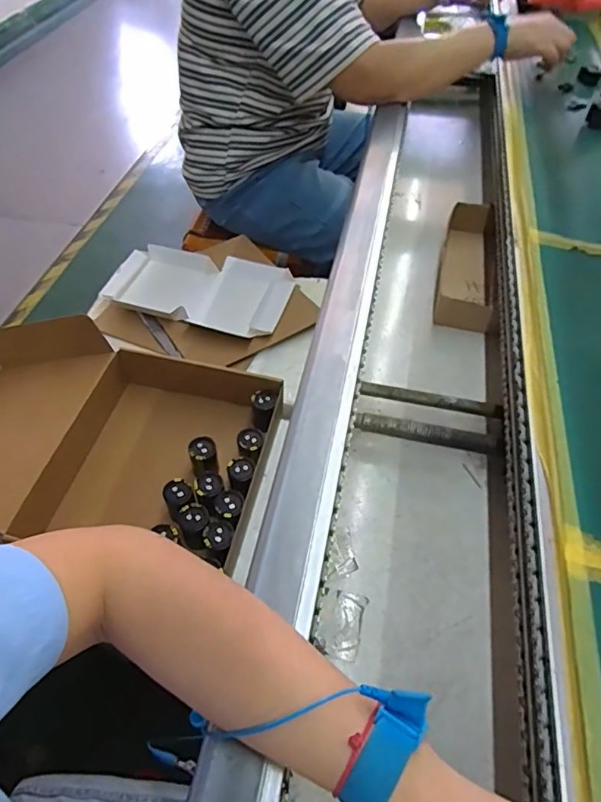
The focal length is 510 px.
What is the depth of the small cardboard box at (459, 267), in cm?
71.3
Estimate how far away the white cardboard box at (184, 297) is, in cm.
86.0
